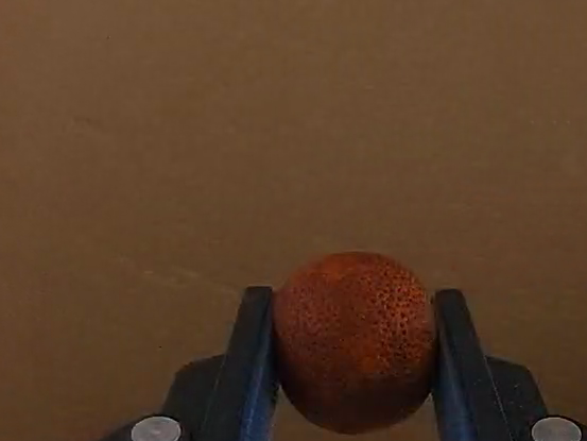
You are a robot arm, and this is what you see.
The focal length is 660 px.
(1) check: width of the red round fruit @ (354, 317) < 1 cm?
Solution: No
